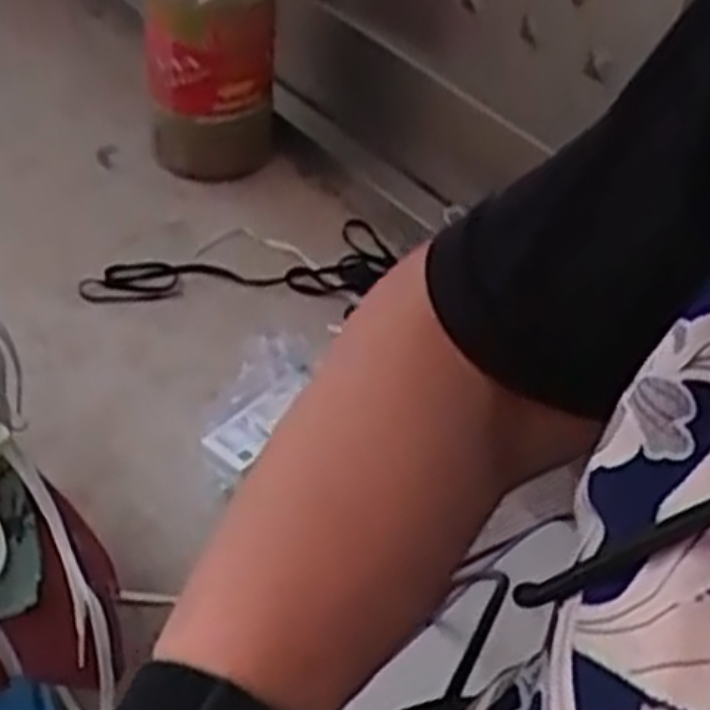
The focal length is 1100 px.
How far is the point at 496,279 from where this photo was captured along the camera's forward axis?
31.3 cm

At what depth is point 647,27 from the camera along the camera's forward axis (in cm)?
108.3

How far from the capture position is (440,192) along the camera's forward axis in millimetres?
1623

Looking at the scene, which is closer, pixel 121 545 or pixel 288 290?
pixel 121 545

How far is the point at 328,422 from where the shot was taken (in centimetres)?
32.8

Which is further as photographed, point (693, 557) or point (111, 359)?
point (111, 359)

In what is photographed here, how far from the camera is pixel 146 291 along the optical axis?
132.7 centimetres

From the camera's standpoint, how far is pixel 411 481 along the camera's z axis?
33.2 cm

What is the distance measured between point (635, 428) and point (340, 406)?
3.79 inches

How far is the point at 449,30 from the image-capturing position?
51.79 inches

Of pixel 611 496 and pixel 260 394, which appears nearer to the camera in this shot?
pixel 611 496

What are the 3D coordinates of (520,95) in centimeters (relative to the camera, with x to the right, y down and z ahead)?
(17.4, -27.5, 121.3)

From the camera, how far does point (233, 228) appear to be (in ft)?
4.763

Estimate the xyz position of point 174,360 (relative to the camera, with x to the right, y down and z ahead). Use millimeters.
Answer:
(-187, 6, 1138)

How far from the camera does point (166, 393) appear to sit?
3.612 feet

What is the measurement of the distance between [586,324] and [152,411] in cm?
84.1

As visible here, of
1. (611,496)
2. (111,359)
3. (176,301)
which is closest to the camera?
(611,496)

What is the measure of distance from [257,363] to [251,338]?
2.63 inches

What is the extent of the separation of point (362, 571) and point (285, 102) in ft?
4.029

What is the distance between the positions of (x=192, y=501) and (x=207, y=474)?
0.108ft

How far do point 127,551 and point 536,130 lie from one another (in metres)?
0.621

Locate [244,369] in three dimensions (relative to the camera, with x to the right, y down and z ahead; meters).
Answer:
(-0.110, 0.015, 1.091)

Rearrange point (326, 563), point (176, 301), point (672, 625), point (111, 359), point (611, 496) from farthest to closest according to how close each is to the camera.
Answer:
point (176, 301)
point (111, 359)
point (326, 563)
point (611, 496)
point (672, 625)
